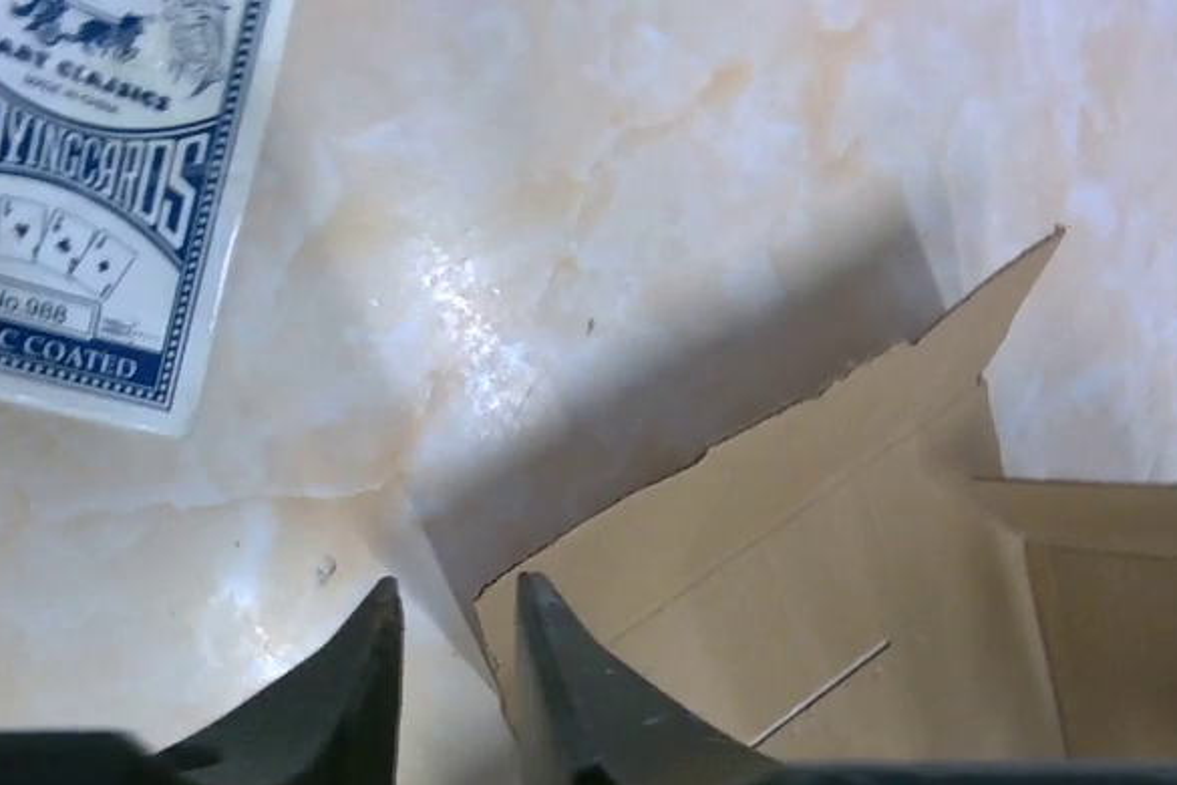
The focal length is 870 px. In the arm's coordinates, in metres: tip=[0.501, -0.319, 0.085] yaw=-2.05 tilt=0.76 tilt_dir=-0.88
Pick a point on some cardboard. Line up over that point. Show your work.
Cardboard: pixel (890, 604)
Spot straight below the gripper: (372, 521)
Offset right in the image ≈ 0.171 m
Offset up in the image ≈ -0.042 m
Image right, in the arm's axes = (cos(yaw), sin(yaw)) = (cos(-2.05), sin(-2.05)) = (-0.461, -0.887)
Image up, in the arm's axes = (-sin(yaw), cos(yaw)) = (0.887, -0.461)
Move = offset right * image right + offset up * image up = 0.171 * (-0.461, -0.887) + (-0.042) * (0.887, -0.461) = (-0.116, -0.132) m
Target = tip + move = (0.501, -0.319) + (-0.116, -0.132) = (0.385, -0.451) m
Distance to move = sqrt((-0.116)^2 + (-0.132)^2) = 0.176 m
Lined up before the move (within 0.02 m)? 0.176 >= 0.02, so no
